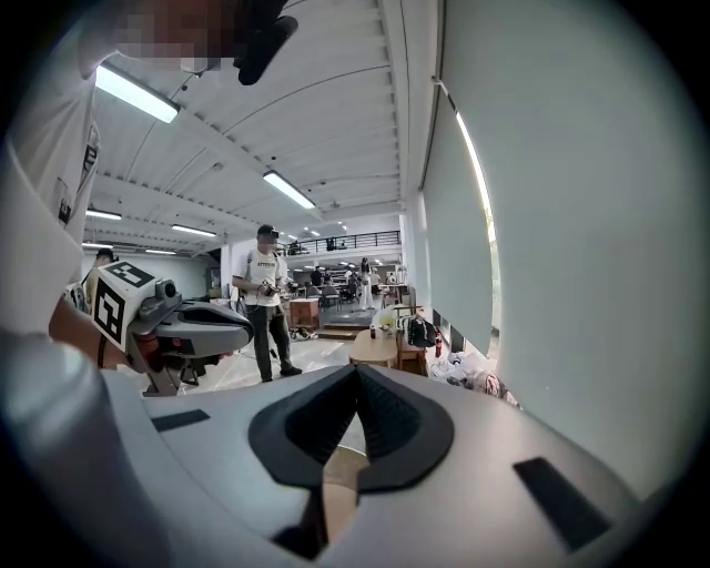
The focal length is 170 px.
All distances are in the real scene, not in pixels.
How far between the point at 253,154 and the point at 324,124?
3.499ft

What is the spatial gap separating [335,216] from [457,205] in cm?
323.3

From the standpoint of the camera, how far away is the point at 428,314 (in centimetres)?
239.1

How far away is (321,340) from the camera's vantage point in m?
3.328

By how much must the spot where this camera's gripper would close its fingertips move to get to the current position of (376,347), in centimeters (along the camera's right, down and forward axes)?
(20.8, 69.1, 163.2)

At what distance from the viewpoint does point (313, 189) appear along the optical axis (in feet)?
9.546

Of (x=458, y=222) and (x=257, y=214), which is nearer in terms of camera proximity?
(x=458, y=222)

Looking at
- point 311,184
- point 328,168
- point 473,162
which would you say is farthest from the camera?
point 311,184

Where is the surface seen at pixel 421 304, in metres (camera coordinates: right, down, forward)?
(0.957, 0.387, 2.455)

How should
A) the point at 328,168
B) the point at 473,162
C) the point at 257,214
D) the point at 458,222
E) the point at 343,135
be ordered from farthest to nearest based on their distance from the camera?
1. the point at 257,214
2. the point at 328,168
3. the point at 343,135
4. the point at 458,222
5. the point at 473,162

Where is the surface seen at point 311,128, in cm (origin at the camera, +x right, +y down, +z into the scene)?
(-53.5, -172.5, 150.1)

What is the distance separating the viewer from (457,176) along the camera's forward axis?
38.57 inches

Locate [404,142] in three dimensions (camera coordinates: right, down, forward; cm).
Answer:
(54.0, -159.6, 161.1)

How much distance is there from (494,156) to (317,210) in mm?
3708

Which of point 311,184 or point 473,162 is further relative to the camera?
point 311,184

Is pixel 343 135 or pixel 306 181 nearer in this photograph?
pixel 343 135

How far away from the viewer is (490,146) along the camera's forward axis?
52.6cm

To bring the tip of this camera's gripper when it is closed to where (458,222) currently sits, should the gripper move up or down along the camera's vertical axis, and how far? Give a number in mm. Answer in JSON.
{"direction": "up", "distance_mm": 470}

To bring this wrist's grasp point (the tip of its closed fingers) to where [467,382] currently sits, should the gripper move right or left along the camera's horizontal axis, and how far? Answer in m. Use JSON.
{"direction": "right", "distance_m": 0.538}

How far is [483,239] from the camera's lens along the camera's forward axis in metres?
0.766

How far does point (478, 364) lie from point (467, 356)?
93 millimetres

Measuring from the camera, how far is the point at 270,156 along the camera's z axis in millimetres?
1868

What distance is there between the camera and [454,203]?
114.2 cm

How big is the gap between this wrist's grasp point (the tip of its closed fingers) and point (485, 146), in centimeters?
104.2

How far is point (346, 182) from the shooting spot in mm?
2779

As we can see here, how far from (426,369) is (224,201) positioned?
4406 millimetres

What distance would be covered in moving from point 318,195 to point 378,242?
2.130 metres
